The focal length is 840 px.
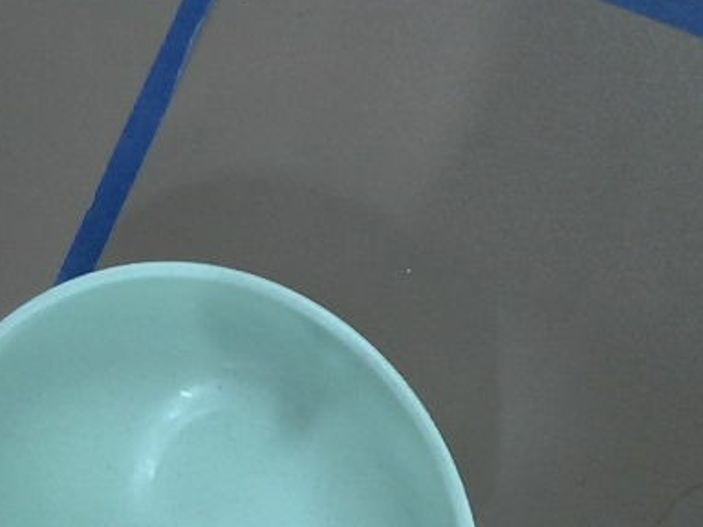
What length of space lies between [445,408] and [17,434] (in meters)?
0.110

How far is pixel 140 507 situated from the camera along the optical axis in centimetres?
23.3

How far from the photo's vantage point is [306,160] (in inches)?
9.31

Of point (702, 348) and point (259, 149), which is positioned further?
point (259, 149)

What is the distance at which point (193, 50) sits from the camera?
0.796 feet

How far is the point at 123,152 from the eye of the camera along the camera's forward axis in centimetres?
24.7

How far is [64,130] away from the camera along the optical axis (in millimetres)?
250

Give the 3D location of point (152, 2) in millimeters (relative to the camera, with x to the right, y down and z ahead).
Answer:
(-59, -77, 245)

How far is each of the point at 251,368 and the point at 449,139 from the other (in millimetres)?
81

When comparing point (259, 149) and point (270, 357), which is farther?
point (259, 149)

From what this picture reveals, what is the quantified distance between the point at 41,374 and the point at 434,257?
10.5 cm

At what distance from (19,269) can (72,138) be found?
1.70 inches

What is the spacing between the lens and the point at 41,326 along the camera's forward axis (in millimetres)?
195

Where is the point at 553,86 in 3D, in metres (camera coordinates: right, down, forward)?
(0.053, -0.047, 0.224)

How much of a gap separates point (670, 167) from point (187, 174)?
132 millimetres

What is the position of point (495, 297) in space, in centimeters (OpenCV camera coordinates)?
(3.8, 0.9, 22.7)

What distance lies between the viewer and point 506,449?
226mm

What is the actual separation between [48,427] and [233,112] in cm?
9.9

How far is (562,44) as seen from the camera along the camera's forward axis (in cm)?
22.3

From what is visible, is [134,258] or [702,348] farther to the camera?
[134,258]

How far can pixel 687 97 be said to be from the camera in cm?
21.7
